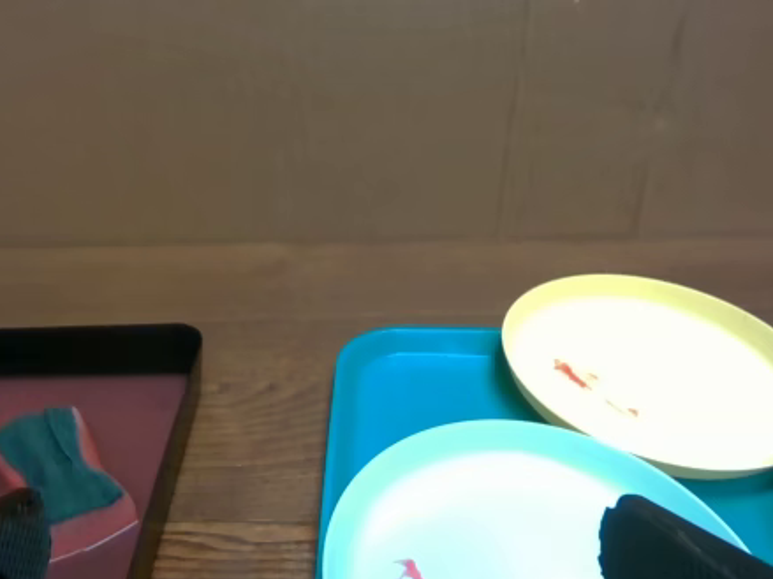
The photo shows the plate @ (648, 366), relative to the turquoise tray @ (421, 379), on the right.
For the sponge to get to the turquoise tray @ (421, 379), it must be dragged across the image to the right.
